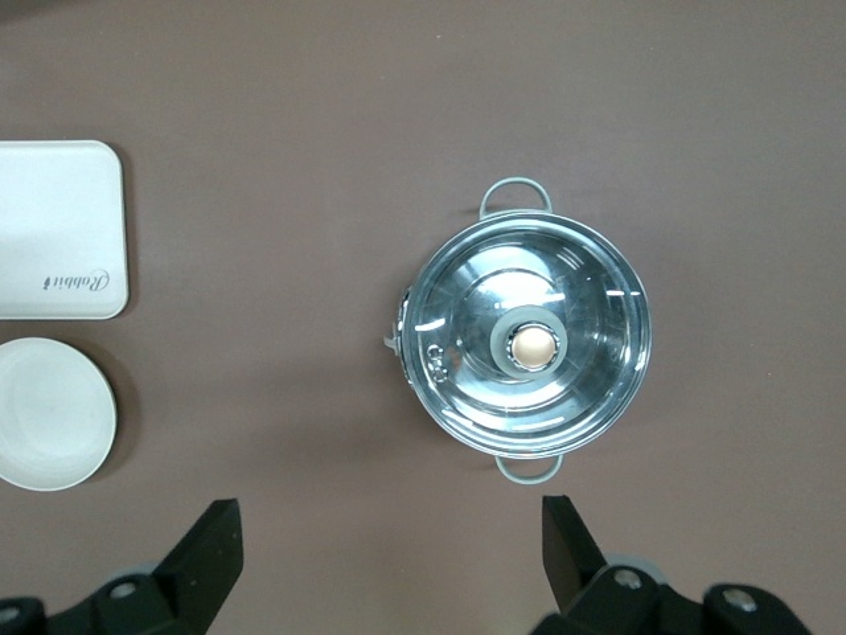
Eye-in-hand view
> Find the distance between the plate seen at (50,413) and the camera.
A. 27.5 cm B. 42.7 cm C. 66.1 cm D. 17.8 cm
C
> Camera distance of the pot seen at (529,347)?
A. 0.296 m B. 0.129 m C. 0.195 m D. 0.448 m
D
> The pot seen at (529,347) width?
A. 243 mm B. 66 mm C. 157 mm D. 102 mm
A
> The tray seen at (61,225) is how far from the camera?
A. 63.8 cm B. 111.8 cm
A
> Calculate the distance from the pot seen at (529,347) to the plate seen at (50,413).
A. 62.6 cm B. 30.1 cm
A
